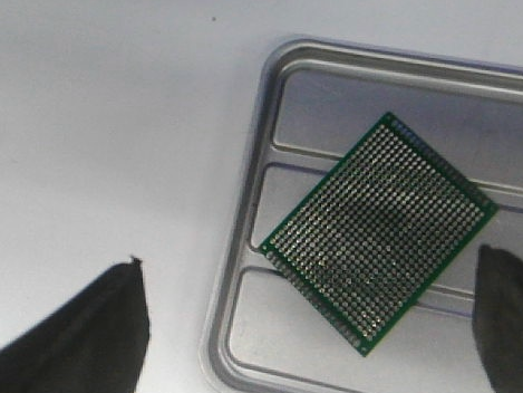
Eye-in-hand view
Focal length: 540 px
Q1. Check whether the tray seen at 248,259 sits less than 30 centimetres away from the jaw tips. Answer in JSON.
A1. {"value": true}

